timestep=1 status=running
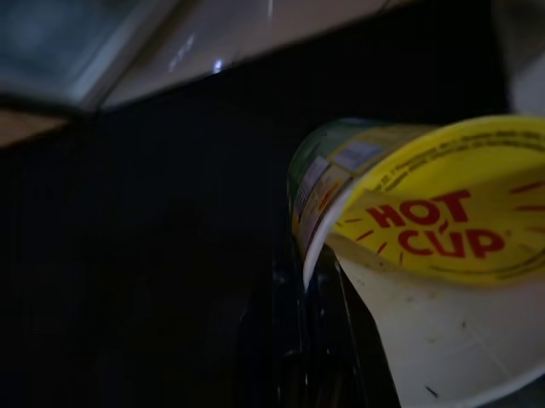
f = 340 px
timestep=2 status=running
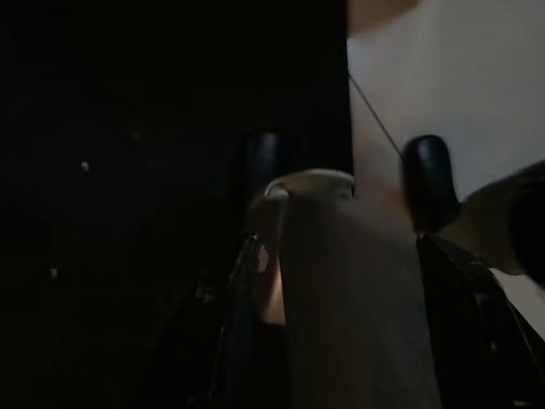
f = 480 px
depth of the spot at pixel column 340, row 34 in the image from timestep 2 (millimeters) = 617
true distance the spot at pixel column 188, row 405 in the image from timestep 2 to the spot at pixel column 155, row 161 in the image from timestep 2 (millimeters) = 565
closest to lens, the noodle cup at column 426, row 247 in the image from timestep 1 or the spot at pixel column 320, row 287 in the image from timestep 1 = spot at pixel column 320, row 287 in the image from timestep 1
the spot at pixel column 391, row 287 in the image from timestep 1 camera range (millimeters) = 138
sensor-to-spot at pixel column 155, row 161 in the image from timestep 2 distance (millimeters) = 613
